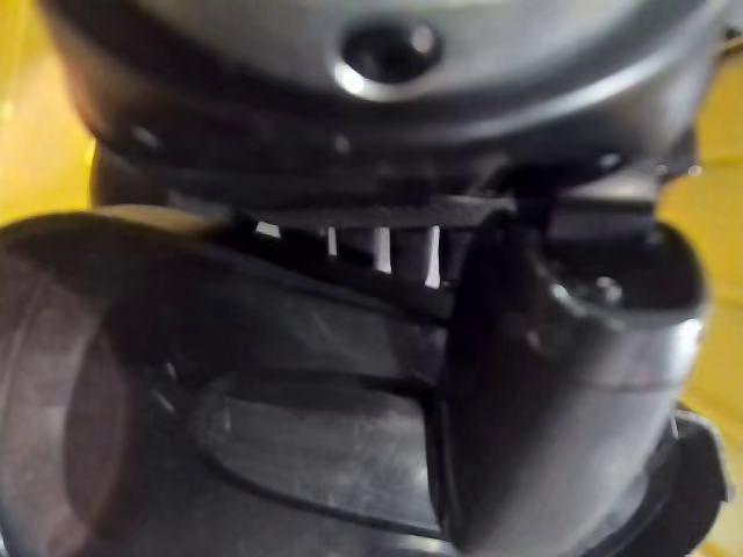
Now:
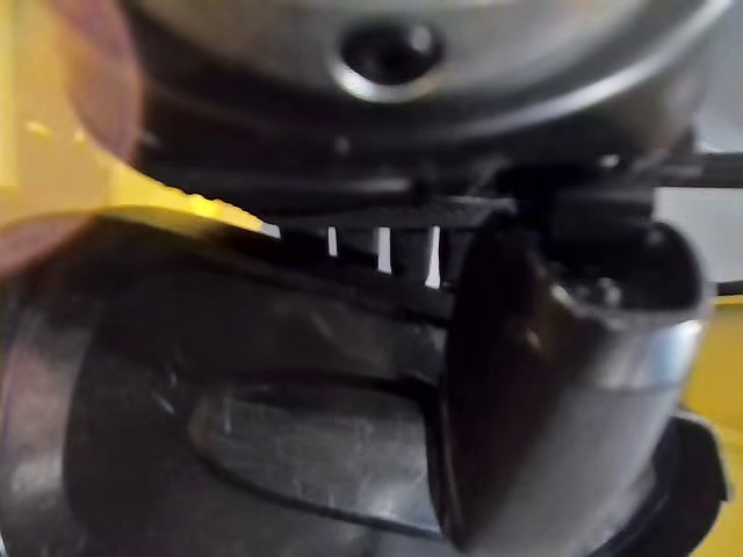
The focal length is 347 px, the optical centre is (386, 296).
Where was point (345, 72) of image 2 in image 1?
moved
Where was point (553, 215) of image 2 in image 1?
on the gripper
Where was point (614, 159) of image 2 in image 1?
on the gripper
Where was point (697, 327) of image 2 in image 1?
on the gripper
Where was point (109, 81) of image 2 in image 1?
moved
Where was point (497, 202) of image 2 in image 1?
on the gripper
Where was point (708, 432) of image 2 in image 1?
on the gripper
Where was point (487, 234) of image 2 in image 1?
on the gripper
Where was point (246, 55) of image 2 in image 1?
on the gripper
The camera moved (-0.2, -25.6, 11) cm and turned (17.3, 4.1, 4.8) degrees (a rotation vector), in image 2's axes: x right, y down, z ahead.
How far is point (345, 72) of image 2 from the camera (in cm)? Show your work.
Match in image 1: it moved, so can't triangulate
Depth ≈ 4.6 cm
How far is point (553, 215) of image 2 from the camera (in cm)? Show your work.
Match in image 1: it moves with the camera, so can't triangulate
Depth ≈ 5.4 cm
